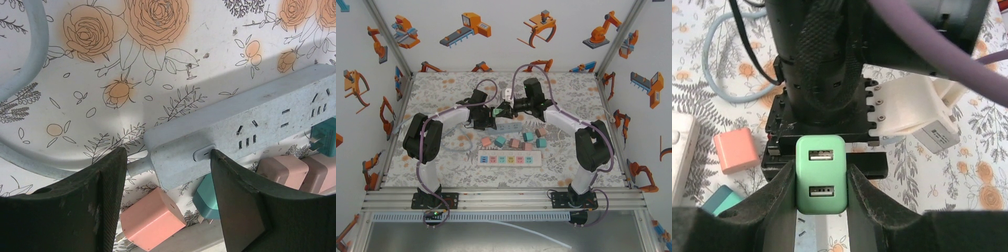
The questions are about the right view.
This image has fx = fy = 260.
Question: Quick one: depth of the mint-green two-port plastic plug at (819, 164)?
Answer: 0.126 m

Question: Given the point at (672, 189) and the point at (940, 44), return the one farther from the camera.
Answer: the point at (672, 189)

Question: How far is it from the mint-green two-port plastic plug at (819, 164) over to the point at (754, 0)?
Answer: 0.380 m

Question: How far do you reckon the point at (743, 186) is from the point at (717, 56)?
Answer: 0.187 m

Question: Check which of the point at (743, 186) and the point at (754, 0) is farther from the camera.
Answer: the point at (754, 0)

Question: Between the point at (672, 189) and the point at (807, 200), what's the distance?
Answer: 0.193 m

